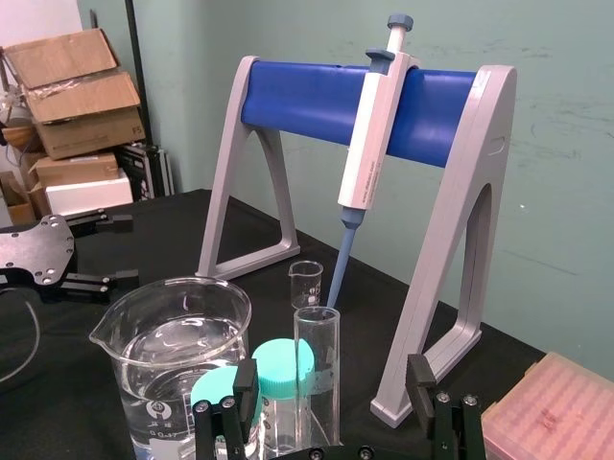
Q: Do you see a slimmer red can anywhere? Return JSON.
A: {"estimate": false}
